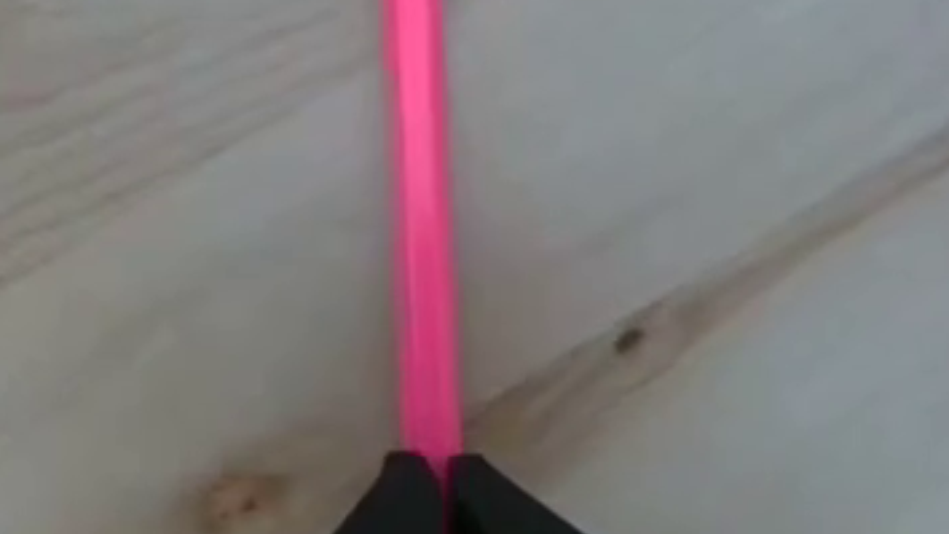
Give the along-axis distance from the fingertip plane to the red pencil at pixel <416, 178>. Measure in centimetres. No need to be exact. Spell it out. Answer: one centimetre
In the tool frame, what is the left/right and up/down move toward the red pencil at pixel <416, 178> (centimetres)? No need to be exact. Spell it out. Answer: zero centimetres to the left and four centimetres up
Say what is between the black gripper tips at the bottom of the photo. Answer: The end of a long, thin pink stick is between the black gripper tips.
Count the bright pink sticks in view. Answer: There is one bright pink stick.
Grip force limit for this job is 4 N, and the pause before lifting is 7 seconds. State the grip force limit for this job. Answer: 4 N
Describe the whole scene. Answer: A straight, bright pink stick runs from the top of the view down to two black gripper tips at the bottom edge. Behind it is a pale surface with a wood-grain pattern, including brownish diagonal streaks and dark knots. The picture is slightly blurry.
